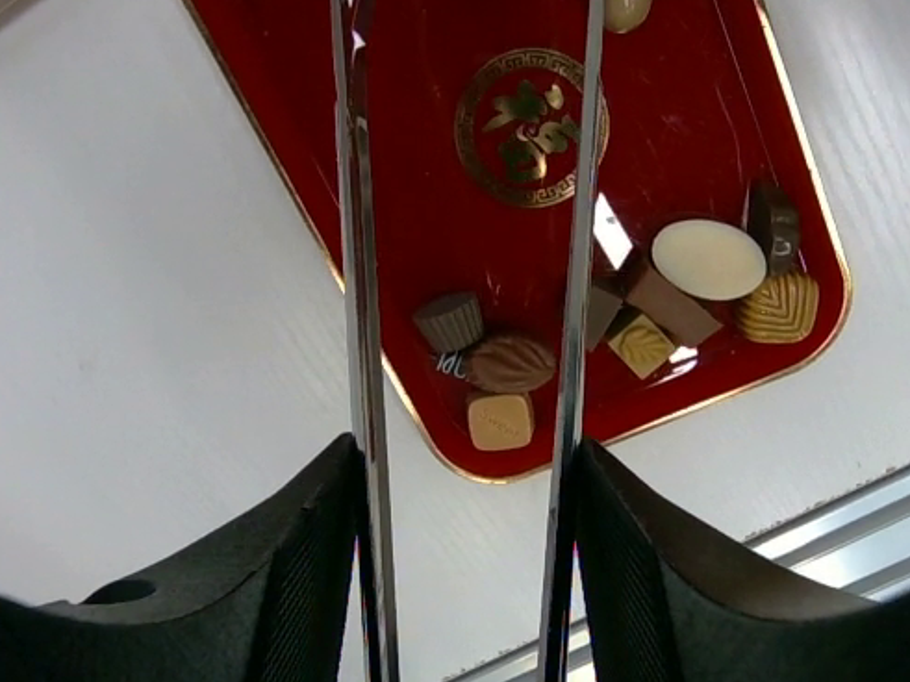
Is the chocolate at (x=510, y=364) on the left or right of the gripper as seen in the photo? Right for the chocolate at (x=510, y=364).
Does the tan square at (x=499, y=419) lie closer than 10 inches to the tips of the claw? Yep
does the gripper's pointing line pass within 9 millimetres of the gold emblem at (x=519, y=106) Nope
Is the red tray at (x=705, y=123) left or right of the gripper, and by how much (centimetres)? I'd say 8.4 centimetres right.
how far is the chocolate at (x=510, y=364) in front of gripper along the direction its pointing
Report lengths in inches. 3.7 inches along the approach axis.
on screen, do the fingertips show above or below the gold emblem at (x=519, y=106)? The fingertips appear below the gold emblem at (x=519, y=106) in the photo.
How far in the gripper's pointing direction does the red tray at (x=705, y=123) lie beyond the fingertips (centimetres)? 14.9 centimetres along the approach axis.
